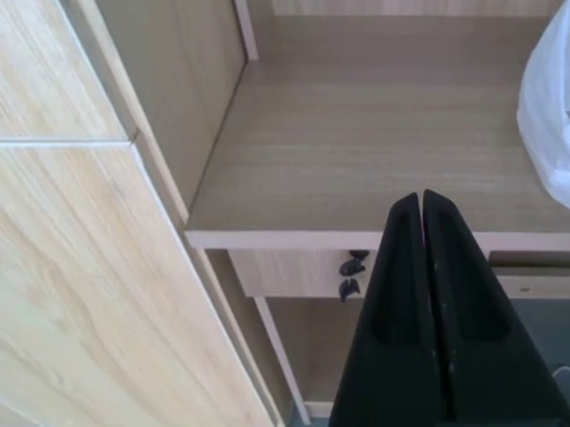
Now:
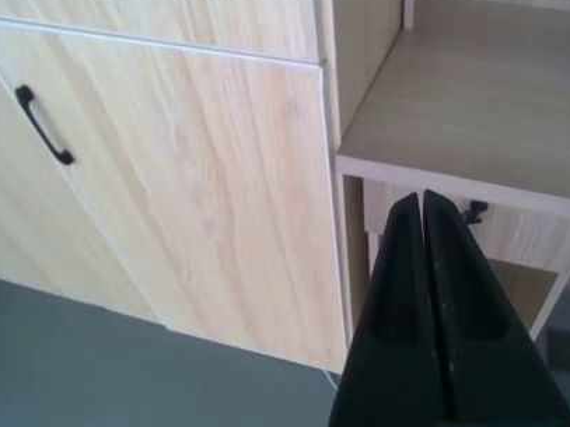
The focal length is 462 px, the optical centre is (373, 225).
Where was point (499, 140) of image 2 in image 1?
[367, 176]
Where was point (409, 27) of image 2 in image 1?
[254, 58]
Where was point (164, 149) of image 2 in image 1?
out of view
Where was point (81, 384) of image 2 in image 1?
out of view
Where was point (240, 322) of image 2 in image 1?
[137, 409]
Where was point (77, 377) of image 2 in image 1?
out of view
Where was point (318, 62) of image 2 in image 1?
[127, 137]
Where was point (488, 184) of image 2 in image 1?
[363, 231]
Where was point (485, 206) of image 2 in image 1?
[365, 253]
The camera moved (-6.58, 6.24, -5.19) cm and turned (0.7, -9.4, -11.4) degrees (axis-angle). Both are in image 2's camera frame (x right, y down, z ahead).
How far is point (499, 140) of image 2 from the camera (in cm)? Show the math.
Match in image 1: (367, 176)
Lens distortion: small
Without the rotation = (367, 176) rotated by (-0.7, 9.4, 11.4) degrees = (452, 188)
Shift in y = 188 - 140 = 48 px
Pixels from centre = 188 - 225 = -37 px
Depth = (focal length × move down - pixels from centre × move ahead) / shift = (462 × 6.24 - (-37) × (-5.19)) / 48 = (2882.88 - 192.03) / 48 = 2690.85 / 48 = 56.1 cm
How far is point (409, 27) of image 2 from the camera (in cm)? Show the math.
Match in image 1: (254, 58)
Lens distortion: small
Without the rotation = (254, 58) rotated by (-0.7, 9.4, 11.4) degrees = (366, 56)
Shift in x = 366 - 409 = -43 px
Pixels from centre = 366 - 373 = -7 px
Depth = (focal length × move right - pixels from centre × move ahead) / shift = (462 × (-6.58) - (-7) × (-5.19)) / (-43) = (-3039.96 - 36.33) / (-43) = -3076.29 / (-43) = 71.5 cm
